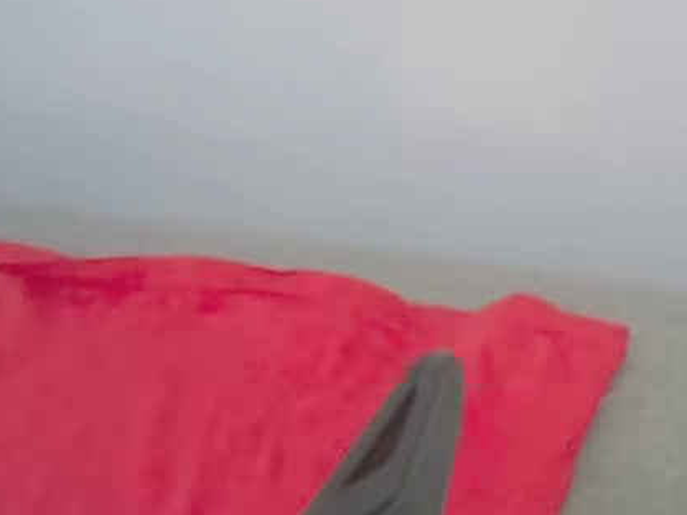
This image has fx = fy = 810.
Does pixel (671, 111) lie farther from the camera than pixel (299, 361)? Yes or no?
yes

I want to know how far pixel (231, 361) is from the camera. Report lengths in meters. Roughly is fine.
Estimated at 0.39 m.

What distance is there between pixel (671, 111) and pixel (503, 0) (meters)? Roughly is fine.
I get 0.13 m.

What's the distance to pixel (593, 79) from the camera position (meters)? Roughly is fine.
I'd say 0.50 m.

Please report the distance between the lens and pixel (503, 0). Report lengths in meters. Roughly is fine.
It's roughly 0.49 m from the lens.

